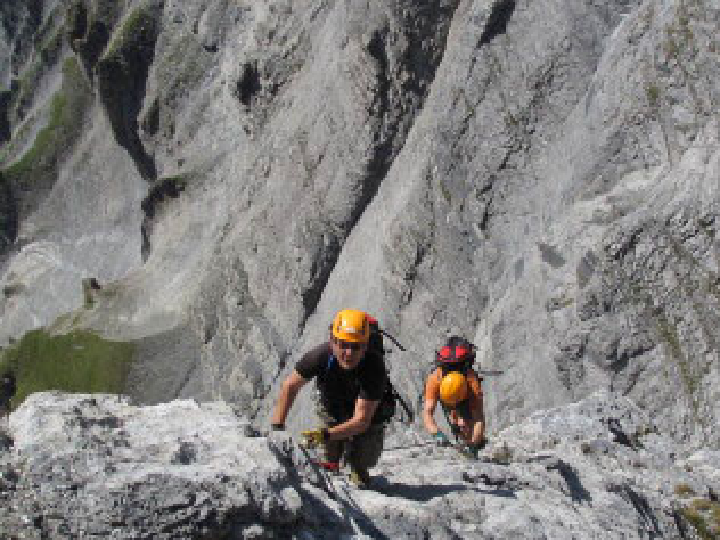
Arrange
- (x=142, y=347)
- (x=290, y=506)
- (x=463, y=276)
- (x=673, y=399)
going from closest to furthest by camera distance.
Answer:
(x=290, y=506) < (x=673, y=399) < (x=463, y=276) < (x=142, y=347)

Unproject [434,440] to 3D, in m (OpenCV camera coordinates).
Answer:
(1.48, 3.42, 19.94)

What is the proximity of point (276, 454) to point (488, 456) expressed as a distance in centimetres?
712

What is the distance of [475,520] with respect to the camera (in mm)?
15971

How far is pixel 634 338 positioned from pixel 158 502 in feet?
66.5

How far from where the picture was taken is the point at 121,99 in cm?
8016

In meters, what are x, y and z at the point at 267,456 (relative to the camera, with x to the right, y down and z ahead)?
(-1.21, 2.44, 13.01)

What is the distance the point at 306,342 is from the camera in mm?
52467

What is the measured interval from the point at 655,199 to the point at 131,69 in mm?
56976

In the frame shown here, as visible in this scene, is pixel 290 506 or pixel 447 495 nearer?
pixel 290 506

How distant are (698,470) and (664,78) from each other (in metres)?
14.7

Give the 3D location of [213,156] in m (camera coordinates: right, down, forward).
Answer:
(-10.12, -7.78, 70.19)

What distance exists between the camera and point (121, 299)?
71.6 metres

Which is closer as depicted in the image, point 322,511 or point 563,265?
point 322,511

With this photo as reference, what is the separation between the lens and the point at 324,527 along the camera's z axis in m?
12.9

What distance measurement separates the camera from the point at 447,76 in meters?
45.7

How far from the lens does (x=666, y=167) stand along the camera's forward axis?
3050cm

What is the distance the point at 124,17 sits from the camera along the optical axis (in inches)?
3160

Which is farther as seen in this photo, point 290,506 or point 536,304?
point 536,304

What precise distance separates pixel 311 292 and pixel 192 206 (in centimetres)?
1935

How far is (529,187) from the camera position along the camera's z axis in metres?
38.5

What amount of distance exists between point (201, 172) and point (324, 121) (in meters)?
18.9

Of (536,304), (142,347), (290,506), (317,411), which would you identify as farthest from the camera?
(142,347)
